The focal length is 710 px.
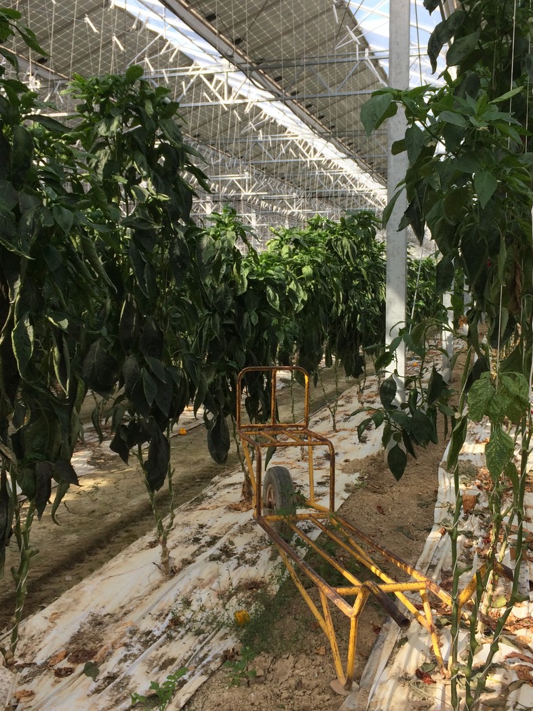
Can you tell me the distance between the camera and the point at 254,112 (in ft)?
51.8

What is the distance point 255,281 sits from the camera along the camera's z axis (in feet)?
13.9

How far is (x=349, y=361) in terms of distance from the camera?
278 inches

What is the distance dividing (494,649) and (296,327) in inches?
144

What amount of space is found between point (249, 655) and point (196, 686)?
0.85 ft

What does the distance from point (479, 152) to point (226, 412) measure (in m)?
2.78

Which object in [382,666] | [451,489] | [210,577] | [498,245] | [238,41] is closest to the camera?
[498,245]

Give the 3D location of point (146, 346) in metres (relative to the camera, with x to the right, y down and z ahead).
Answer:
(-0.48, -0.04, 2.86)

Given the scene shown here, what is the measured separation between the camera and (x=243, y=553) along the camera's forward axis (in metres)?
3.91

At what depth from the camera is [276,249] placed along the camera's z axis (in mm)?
6045

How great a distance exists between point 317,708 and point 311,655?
342 mm

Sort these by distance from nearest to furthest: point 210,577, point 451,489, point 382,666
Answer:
point 382,666 < point 210,577 < point 451,489

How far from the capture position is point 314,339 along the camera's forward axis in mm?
5963

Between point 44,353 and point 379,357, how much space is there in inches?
69.1

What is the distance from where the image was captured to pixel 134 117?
9.60 ft

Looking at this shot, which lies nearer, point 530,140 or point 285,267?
point 530,140

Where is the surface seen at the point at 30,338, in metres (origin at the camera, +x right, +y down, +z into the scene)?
(-0.67, -0.05, 2.03)

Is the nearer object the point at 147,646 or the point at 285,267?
the point at 147,646

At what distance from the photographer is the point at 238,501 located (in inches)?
192

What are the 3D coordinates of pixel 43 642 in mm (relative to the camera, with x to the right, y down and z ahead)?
(-950, 1218, 3089)

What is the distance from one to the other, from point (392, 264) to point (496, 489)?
10.2ft

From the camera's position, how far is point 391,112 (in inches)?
67.1

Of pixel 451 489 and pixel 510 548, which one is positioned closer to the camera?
pixel 510 548
